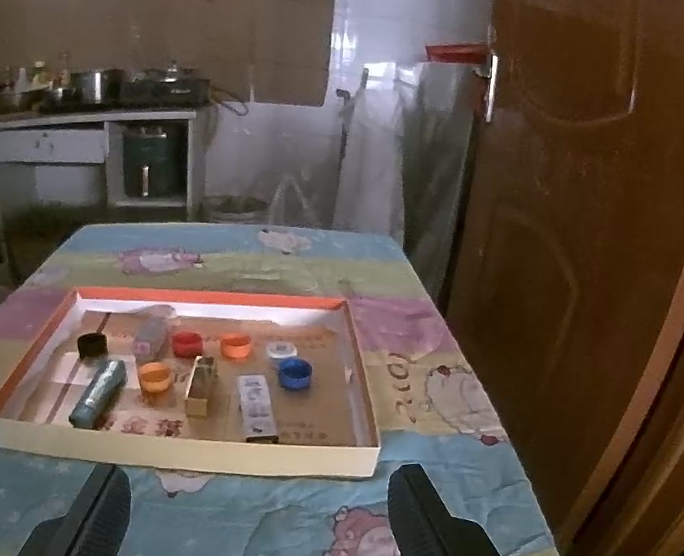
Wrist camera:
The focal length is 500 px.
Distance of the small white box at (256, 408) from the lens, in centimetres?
Around 38 centimetres.
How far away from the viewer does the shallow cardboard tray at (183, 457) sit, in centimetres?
About 32 centimetres from the camera.
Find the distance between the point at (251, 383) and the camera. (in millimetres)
407 millimetres, roughly.
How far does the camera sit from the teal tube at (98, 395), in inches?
Maybe 14 inches.
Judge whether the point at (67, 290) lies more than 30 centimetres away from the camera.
yep
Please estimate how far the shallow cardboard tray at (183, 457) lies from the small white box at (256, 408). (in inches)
3 inches
